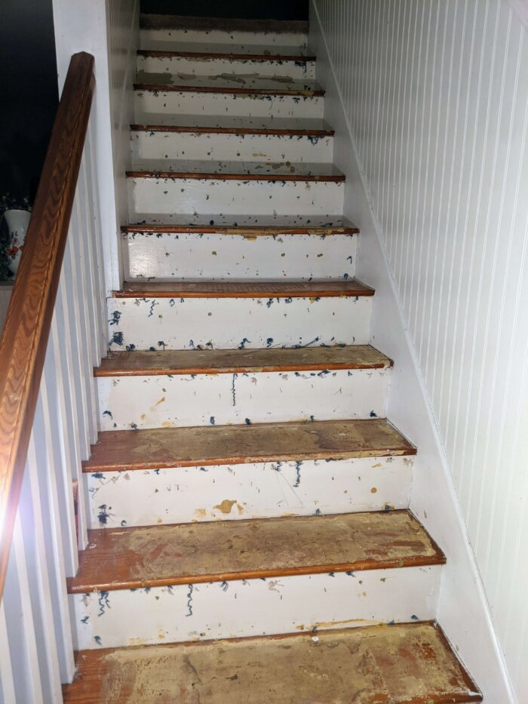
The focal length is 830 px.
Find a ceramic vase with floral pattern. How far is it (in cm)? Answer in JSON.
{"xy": [16, 235], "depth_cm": 350.3}
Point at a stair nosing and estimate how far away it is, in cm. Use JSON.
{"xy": [259, 572], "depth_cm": 194.4}
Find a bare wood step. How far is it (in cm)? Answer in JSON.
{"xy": [280, 670], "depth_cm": 191.1}
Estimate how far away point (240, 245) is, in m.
2.613
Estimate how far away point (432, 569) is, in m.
2.020
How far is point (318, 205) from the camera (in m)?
2.853
